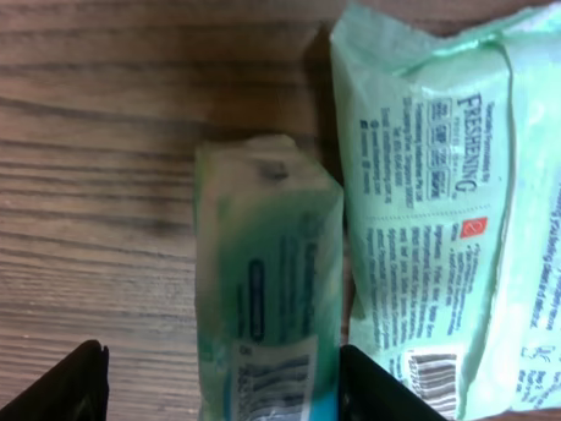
Question: Which side would I find the teal wipes pack seen at (482, 110) on relative to my fingers, left or right?
Answer: Right

Question: Compute the lateral displacement of the barcode seen at (275, 373) from the center of the fingertips.
Answer: Right 0.9 cm

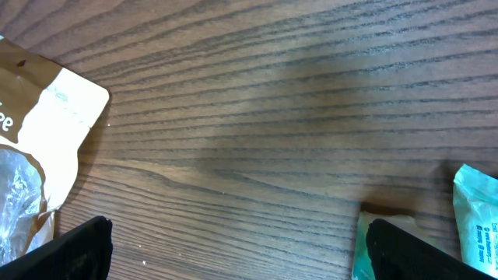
Question: Which side would I find the soft green-and-blue tissue pack seen at (476, 186) on relative to my fingers, left or right?
Answer: Right

Question: Compute the lateral displacement of the snack bag seen at (52, 102) from the center of the fingertips.
Answer: Left 13.3 cm

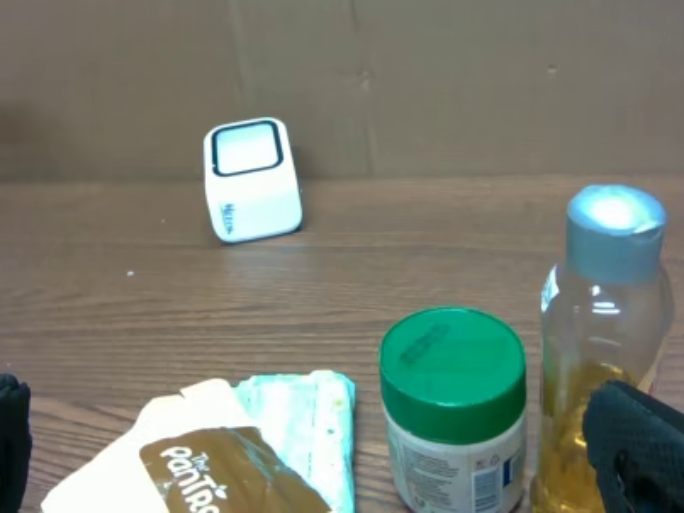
Question: Which side would I find the jar seen at (452, 354) on relative to my fingers, left or right?
Answer: Right

Question: Compute the lateral displacement of the teal packet from the center of the fingertips.
Answer: Left 1.4 cm

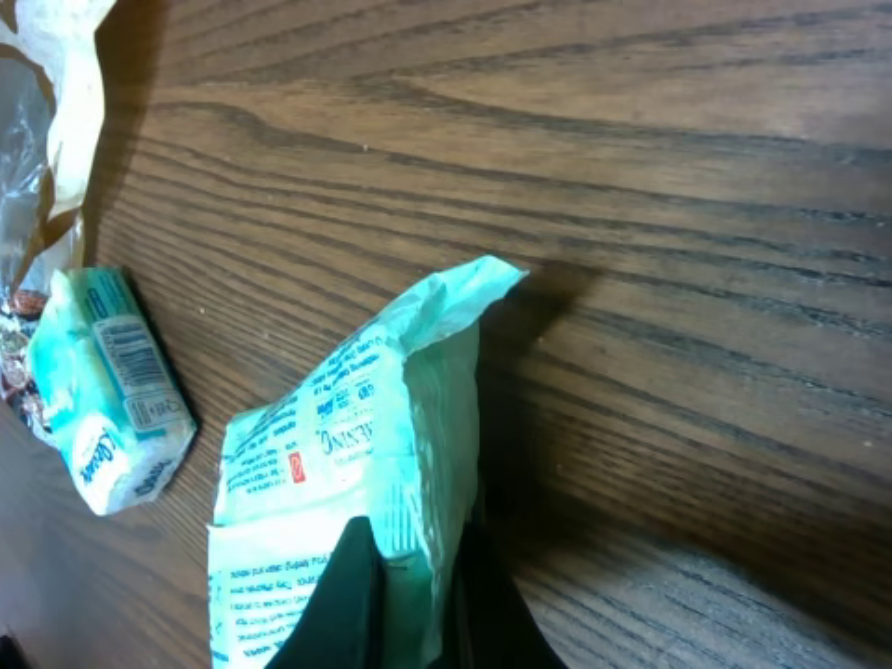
Question: Which side would I find the soft green-and-blue tissue pack seen at (116, 411) on relative to my fingers, left or right?
Answer: Left

